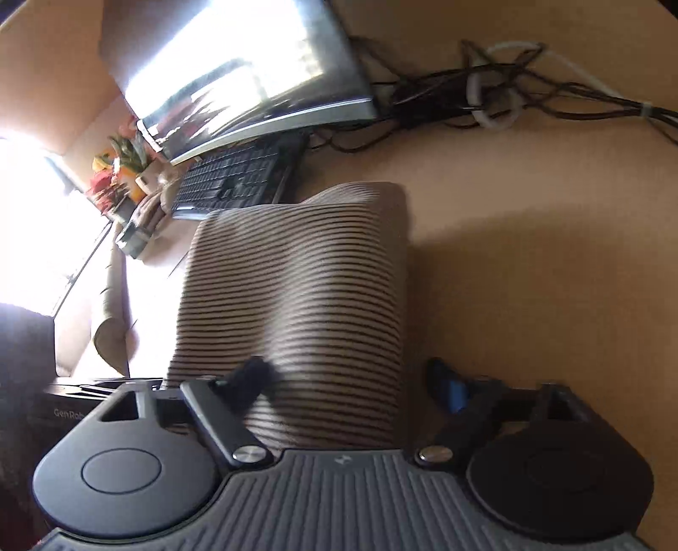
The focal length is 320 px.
<question>Out of the surface at (243, 107) and the surface at (524, 104), which is closer in?
[A] the surface at (524, 104)
[B] the surface at (243, 107)</question>
<answer>[A] the surface at (524, 104)</answer>
<question>How far does the surface at (318, 337) lie from the point of view of this shot?
[A] 45 millimeters
[B] 127 millimeters
[C] 76 millimeters</question>
<answer>[B] 127 millimeters</answer>
<question>If I'm looking through this camera, how far away is the surface at (219, 338)?
[A] 73 millimeters
[B] 106 millimeters
[C] 153 millimeters
[D] 222 millimeters</question>
<answer>[C] 153 millimeters</answer>
<question>Compute the norm of the vector from the surface at (478, 70) to the surface at (431, 407).
[A] 150 millimeters
[B] 261 millimeters
[C] 785 millimeters
[D] 452 millimeters</question>
<answer>[B] 261 millimeters</answer>
<question>whats closer to the camera the surface at (478, 70) or the surface at (431, 407)
[A] the surface at (478, 70)
[B] the surface at (431, 407)</question>
<answer>[B] the surface at (431, 407)</answer>
<question>Tell me how far into the scene the surface at (230, 400) sits, measured from the camera.
[A] 96 millimeters
[B] 52 millimeters</question>
<answer>[A] 96 millimeters</answer>
<question>What distance is there between the surface at (243, 107) and the surface at (524, 104)?
[A] 45 millimeters
[B] 288 millimeters
[C] 83 millimeters
[D] 155 millimeters</question>
<answer>[B] 288 millimeters</answer>
